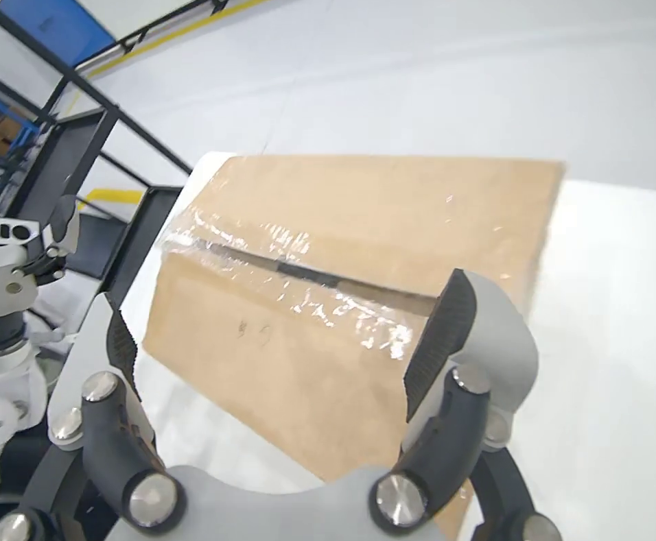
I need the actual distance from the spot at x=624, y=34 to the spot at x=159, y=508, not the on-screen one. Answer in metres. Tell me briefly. Measured point to point, the spot at x=624, y=34 and the spot at x=159, y=508 are 1.59 metres apart.
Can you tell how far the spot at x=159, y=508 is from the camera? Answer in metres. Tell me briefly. Measured from the camera, the spot at x=159, y=508 is 0.05 metres away.
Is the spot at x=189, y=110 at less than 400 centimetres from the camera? Yes
